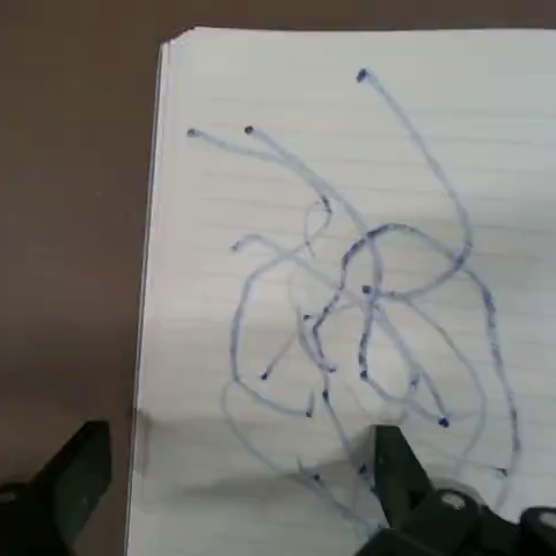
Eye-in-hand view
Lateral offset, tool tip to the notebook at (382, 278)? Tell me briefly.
About 0.043 metres to the right, I think.
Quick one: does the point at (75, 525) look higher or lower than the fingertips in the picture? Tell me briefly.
The point at (75, 525) is lower in the picture.
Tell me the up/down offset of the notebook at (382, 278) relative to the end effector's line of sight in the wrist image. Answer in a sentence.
I'd say 0.054 metres up.
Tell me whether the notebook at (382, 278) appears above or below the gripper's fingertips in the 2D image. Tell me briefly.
The notebook at (382, 278) appears above the gripper's fingertips in the 2D image.
